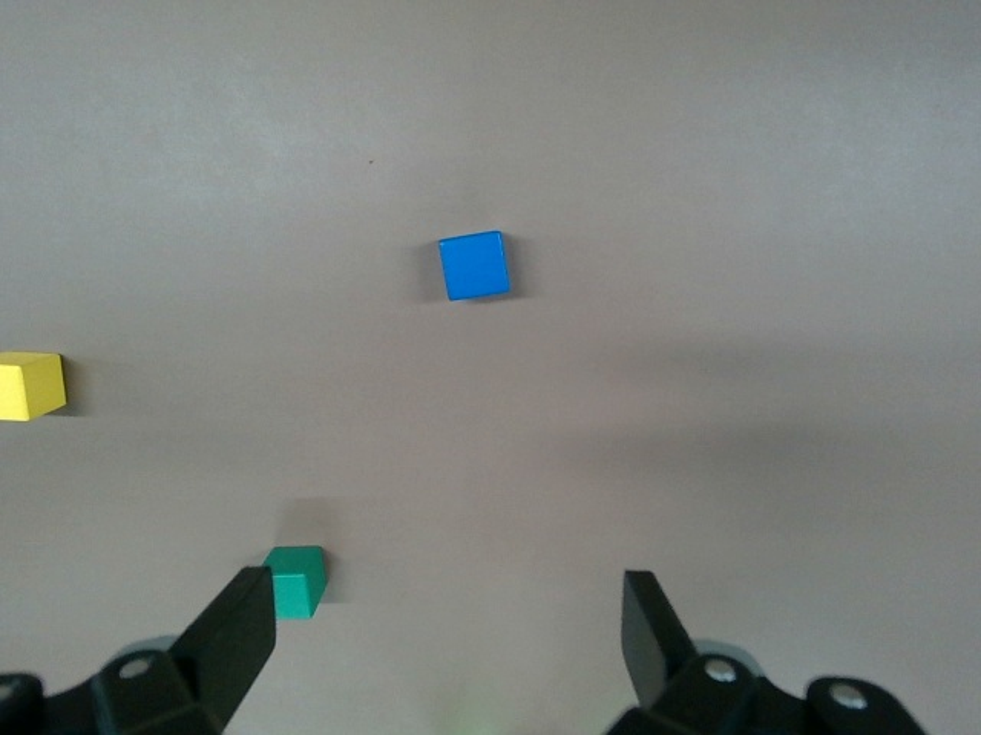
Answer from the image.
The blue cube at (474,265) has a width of 0.055 meters.
